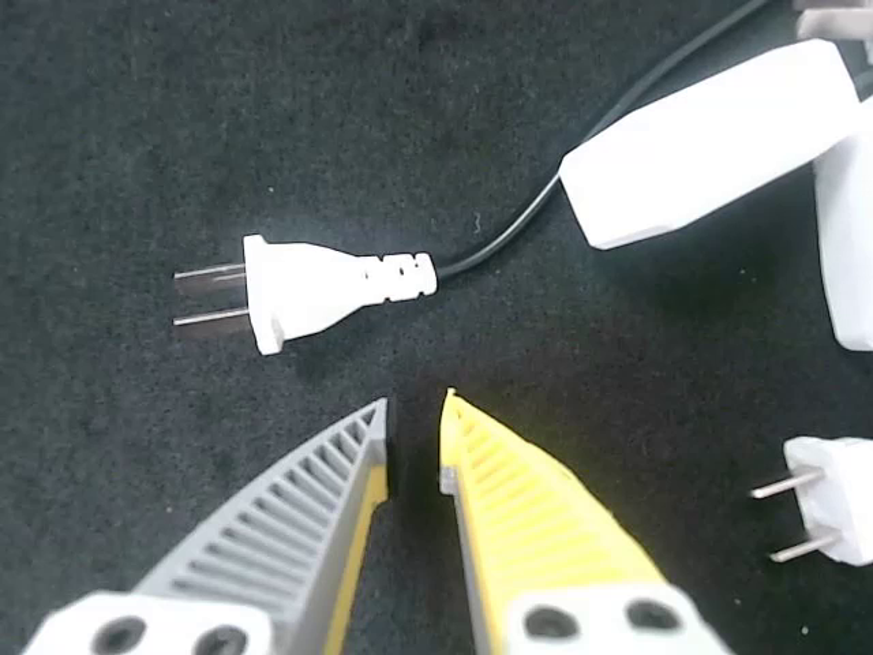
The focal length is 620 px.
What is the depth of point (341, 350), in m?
0.138
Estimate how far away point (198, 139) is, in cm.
14.2
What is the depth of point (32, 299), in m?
0.140
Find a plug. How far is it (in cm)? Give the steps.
Pixel: (832, 471)
Edge pixels: (811, 437), (811, 551)
Size in the image = 551 − 437 = 114 px
Physical size ≈ 2.3 cm
Depth = focal length × physical size ÷ size in the image = 620 × 2.3 ÷ 114 = 12.5 cm
